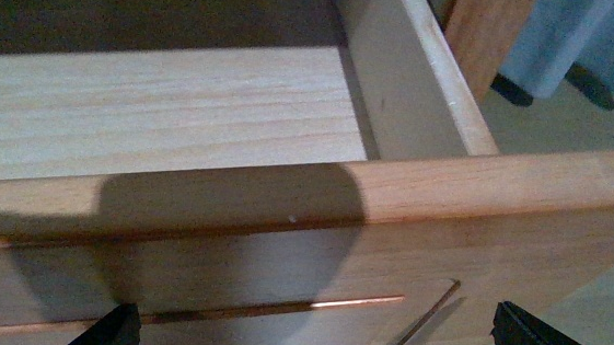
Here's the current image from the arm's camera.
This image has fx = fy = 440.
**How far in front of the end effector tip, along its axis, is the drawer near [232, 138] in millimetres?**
141 millimeters.

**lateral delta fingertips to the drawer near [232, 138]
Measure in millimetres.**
32 millimeters to the left.

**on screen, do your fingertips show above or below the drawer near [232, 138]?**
Below.

